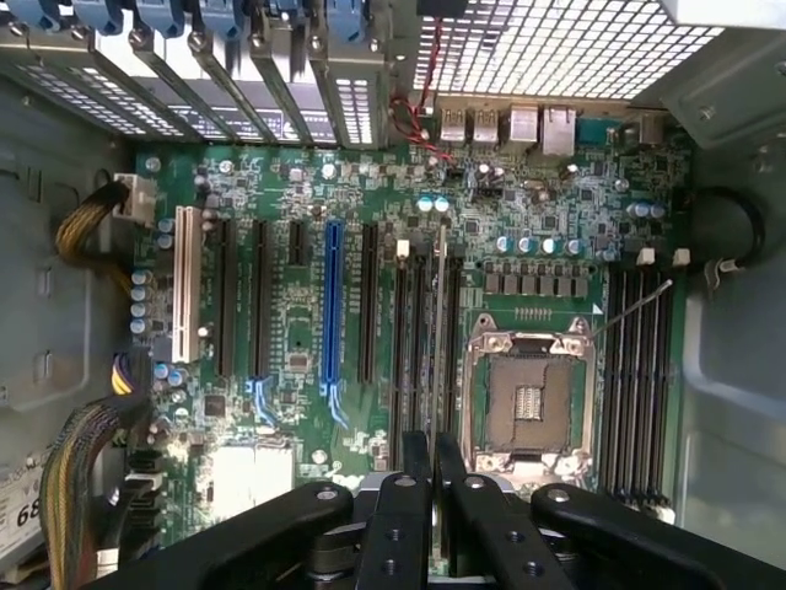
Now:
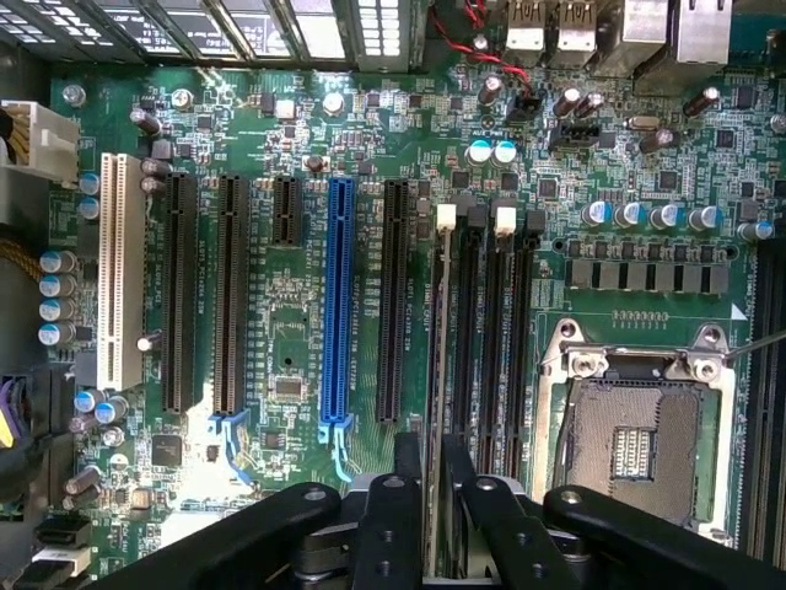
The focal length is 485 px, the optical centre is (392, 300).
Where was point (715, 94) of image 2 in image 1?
[575, 168]
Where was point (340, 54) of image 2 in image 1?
[332, 138]
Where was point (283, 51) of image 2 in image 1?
[293, 134]
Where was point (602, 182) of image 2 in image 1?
[507, 223]
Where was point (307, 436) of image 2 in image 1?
[311, 394]
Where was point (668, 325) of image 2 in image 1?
[551, 317]
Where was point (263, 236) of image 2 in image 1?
[281, 259]
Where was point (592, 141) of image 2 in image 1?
[499, 197]
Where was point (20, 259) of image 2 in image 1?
[116, 276]
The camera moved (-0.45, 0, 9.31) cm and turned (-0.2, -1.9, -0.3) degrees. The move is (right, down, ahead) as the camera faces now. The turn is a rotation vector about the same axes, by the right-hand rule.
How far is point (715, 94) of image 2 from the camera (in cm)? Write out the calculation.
In image 1: (575, 168)
Lens distortion: small
Corrected for the turn = (575, 168) rotated by (0.2, 1.9, 0.3) degrees = (595, 165)
Parallax in x = 595 − 715 = -120 px
Pixels from centre = 595 − 392 = 203 px
Depth = (focal length × move right − pixels from centre × move ahead) ÷ parallax = (485 × (-0.45) − 203 × 9.31) ÷ (-120) = (-218.25 − 1889.93) ÷ (-120) = -2108.18 ÷ (-120) = 17.6 cm
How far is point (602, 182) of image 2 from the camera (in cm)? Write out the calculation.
In image 1: (507, 223)
Lens distortion: small
Corrected for the turn = (507, 223) rotated by (0.2, 1.9, 0.3) degrees = (525, 221)
Parallax in x = 525 − 602 = -77 px
Pixels from centre = 525 − 392 = 133 px
Depth = (focal length × move right − pixels from centre × move ahead) ÷ parallax = (485 × (-0.45) − 133 × 9.31) ÷ (-77) = (-218.25 − 1238.23) ÷ (-77) = -1456.48 ÷ (-77) = 18.9 cm
